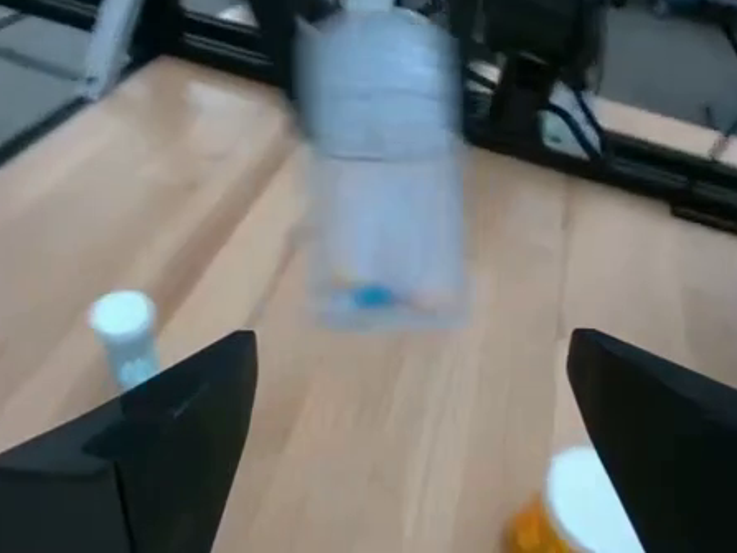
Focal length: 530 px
Operator: What's the remaining forward stroke to the bottle at <383, 190>?
Robot: 0.5cm.
Operator: Is the arm lined up on the bottle at <383, 190>, give or take 2cm? Return a boolean.
Robot: False
